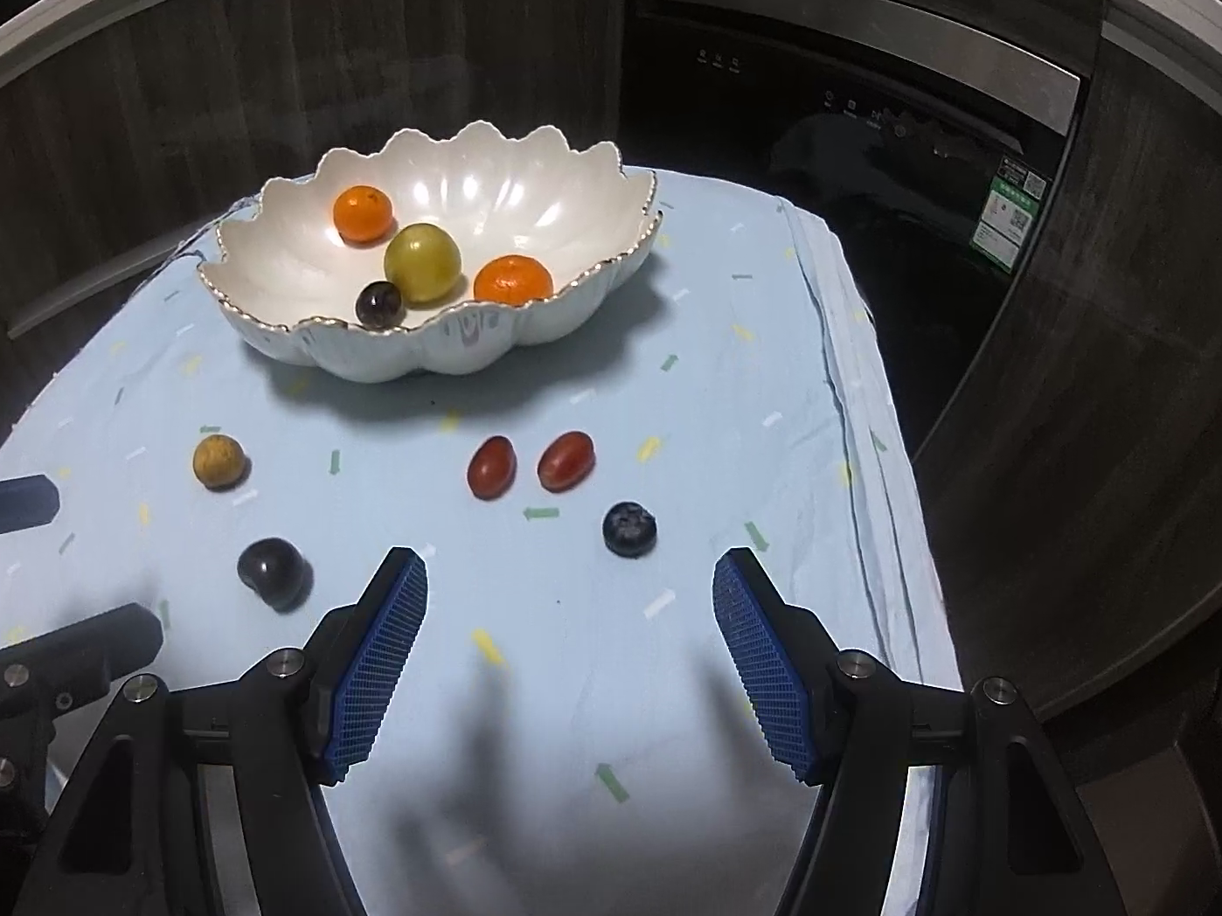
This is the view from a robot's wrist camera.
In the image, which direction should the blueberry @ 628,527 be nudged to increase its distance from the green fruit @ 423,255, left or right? Right.
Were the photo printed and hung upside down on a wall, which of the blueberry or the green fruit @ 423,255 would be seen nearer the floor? The green fruit.
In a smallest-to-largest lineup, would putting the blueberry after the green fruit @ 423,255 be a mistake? Yes.
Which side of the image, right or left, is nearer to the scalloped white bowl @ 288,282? Left.
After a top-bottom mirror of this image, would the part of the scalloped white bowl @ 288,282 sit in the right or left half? Left.
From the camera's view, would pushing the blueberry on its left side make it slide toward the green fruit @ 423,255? No.
